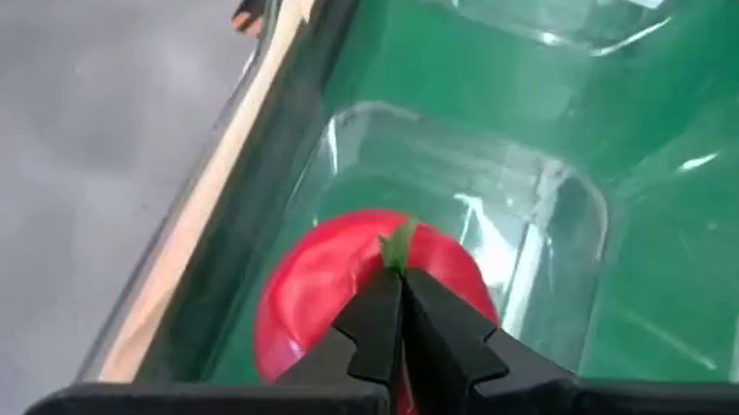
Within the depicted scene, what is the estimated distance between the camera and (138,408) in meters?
0.034

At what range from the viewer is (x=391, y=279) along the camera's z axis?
0.097 meters

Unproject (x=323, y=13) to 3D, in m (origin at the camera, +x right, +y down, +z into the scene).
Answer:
(-0.023, -0.097, 0.234)

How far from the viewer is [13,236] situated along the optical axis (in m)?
1.049

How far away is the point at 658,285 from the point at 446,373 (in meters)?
0.183

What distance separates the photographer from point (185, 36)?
123.3cm

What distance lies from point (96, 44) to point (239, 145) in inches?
50.32

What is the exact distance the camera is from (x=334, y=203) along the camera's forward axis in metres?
0.218

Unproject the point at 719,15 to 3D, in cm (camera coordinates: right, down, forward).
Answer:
(19.2, -10.5, 25.7)

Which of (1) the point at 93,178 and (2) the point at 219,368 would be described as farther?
(1) the point at 93,178

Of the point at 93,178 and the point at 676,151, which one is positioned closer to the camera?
the point at 676,151

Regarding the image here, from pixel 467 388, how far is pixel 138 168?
1202 mm

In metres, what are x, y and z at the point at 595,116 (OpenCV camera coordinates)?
(0.113, -0.046, 0.236)

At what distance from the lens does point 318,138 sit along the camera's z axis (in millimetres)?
229

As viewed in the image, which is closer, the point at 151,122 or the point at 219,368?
the point at 219,368

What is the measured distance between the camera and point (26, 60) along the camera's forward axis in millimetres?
1201

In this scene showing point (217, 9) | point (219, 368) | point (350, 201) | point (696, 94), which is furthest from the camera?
point (217, 9)

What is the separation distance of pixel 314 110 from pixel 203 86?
1072 millimetres

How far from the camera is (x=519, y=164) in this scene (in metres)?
0.227

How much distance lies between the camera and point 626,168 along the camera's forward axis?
0.228m

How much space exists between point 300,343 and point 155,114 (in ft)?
3.972

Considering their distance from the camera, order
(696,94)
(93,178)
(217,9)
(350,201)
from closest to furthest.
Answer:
(350,201)
(696,94)
(93,178)
(217,9)

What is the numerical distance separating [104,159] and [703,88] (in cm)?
119.5
